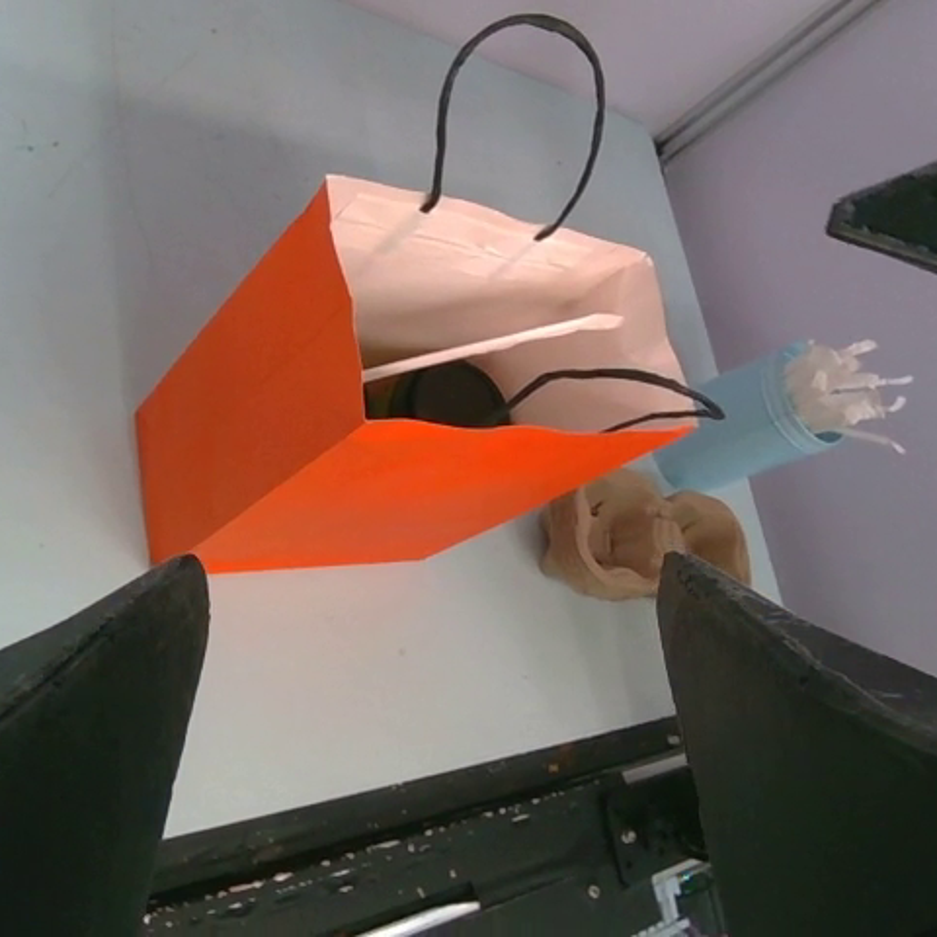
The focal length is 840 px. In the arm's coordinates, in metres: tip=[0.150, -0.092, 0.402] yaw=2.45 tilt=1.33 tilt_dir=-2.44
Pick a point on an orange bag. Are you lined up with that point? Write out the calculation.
Orange bag: pixel (287, 483)
Going straight down, the gripper lands at: (15, 739)
Offset right in the picture ≈ 0.064 m
Offset up in the picture ≈ 0.100 m
Picture right, in the arm's axes = (cos(yaw), sin(yaw)) = (cos(2.45), sin(2.45)) = (-0.770, 0.638)
Picture up, in the arm's axes = (-sin(yaw), cos(yaw)) = (-0.638, -0.770)
Move = offset right · picture right + offset up · picture up = 0.064 · (-0.770, 0.638) + 0.100 · (-0.638, -0.770) = (-0.113, -0.036) m
Goal = tip + move = (0.150, -0.092) + (-0.113, -0.036) = (0.037, -0.128) m
Length of the move = √((-0.113)² + (-0.036)²) = 0.119 m
Lined up (within 0.02 m)? 0.119 ≥ 0.02, so no
